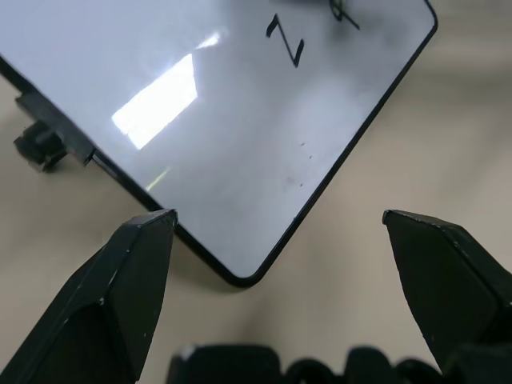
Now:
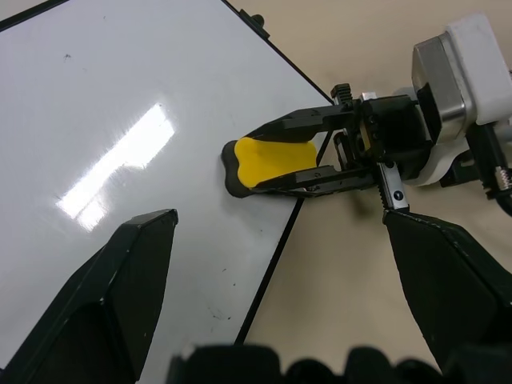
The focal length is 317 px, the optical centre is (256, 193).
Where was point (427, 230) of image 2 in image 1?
on the gripper
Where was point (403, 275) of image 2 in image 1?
on the gripper
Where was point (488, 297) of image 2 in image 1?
on the gripper
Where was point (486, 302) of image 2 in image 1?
on the gripper
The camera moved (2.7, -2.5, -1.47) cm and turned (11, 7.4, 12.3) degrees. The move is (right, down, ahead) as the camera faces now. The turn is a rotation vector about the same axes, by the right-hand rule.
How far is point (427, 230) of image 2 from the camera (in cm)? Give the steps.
Same point in image 1: it moves with the camera, so can't triangulate
Depth by eye ≈ 8.0 cm
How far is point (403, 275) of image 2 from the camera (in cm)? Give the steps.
Same point in image 1: it moves with the camera, so can't triangulate
Depth by eye ≈ 9.2 cm
